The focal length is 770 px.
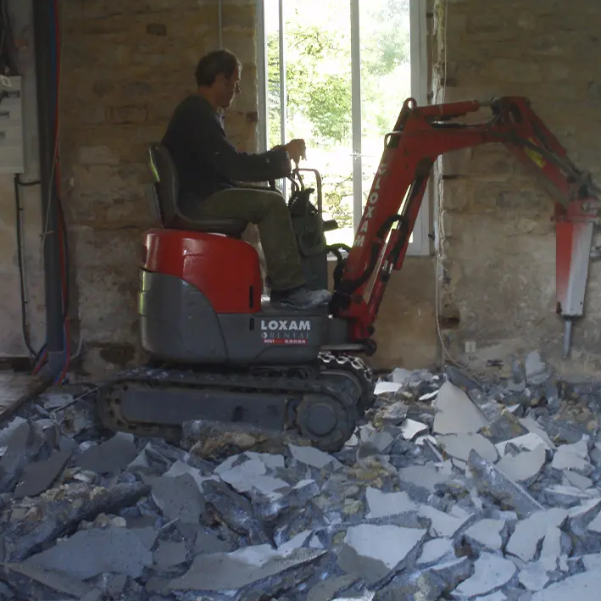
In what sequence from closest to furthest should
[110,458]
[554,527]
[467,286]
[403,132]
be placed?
[554,527] → [110,458] → [403,132] → [467,286]

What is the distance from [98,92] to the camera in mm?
5241

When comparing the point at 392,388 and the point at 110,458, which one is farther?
the point at 392,388

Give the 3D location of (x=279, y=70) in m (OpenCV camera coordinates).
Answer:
(-0.15, -1.61, 5.40)

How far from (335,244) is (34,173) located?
7.81 ft

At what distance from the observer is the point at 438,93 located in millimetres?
5152

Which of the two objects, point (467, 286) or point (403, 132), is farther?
point (467, 286)

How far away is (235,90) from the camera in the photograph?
4.36 metres

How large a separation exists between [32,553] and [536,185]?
3.79 m

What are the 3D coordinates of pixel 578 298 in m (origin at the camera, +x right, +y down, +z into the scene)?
(1.75, -0.01, 4.82)

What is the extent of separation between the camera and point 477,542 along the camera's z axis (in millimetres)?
2787

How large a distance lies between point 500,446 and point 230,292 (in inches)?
60.3

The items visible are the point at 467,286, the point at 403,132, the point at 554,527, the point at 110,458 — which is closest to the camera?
the point at 554,527

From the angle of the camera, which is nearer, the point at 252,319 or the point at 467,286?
the point at 252,319

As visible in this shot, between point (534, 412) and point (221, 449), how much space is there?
1864 millimetres

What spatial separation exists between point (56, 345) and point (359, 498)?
303cm

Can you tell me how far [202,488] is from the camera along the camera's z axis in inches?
126

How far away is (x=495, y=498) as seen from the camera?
10.3ft

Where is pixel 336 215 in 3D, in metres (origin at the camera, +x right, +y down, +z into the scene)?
(0.27, -0.62, 5.59)

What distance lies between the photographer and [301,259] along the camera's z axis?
4.15 m

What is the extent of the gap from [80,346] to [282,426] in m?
2.16

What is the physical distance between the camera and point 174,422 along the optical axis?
3.90 m

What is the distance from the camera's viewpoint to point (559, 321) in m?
5.11
